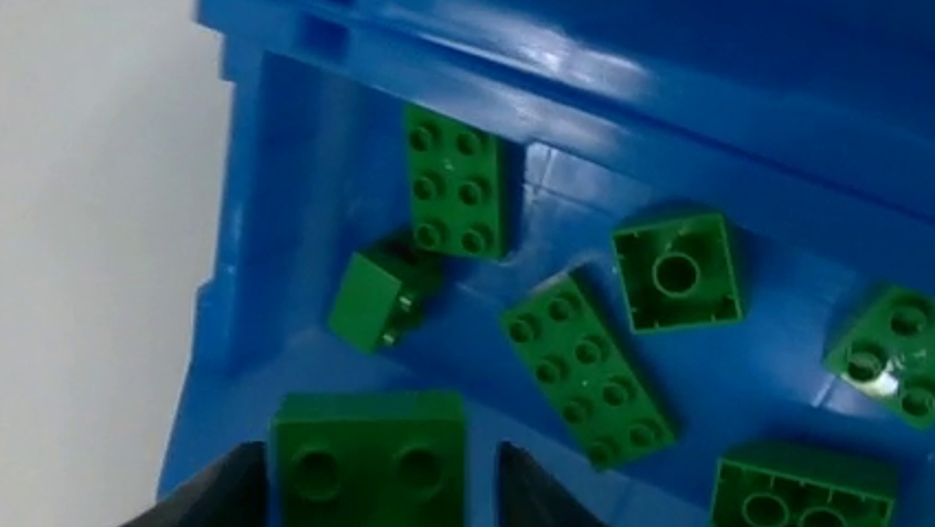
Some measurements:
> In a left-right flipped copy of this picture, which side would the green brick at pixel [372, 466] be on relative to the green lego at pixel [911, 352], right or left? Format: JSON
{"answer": "right"}
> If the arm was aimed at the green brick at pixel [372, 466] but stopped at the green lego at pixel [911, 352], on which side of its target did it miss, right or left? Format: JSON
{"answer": "right"}
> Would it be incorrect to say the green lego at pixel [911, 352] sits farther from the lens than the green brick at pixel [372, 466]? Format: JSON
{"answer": "no"}
